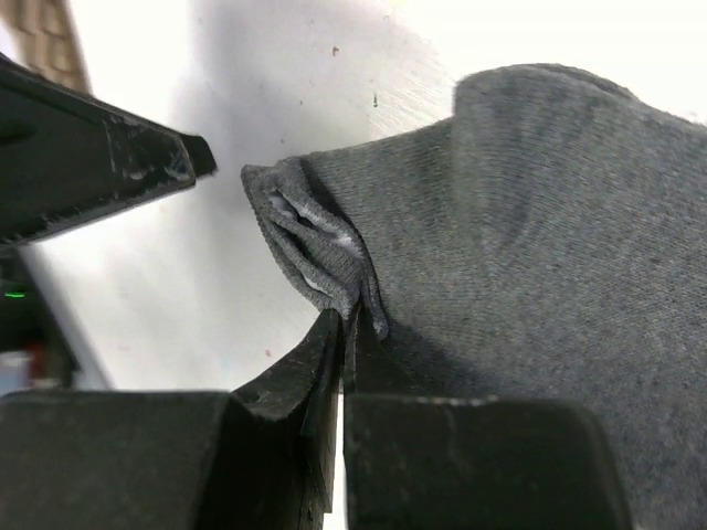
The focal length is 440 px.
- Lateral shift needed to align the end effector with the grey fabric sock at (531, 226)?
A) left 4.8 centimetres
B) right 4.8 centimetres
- B
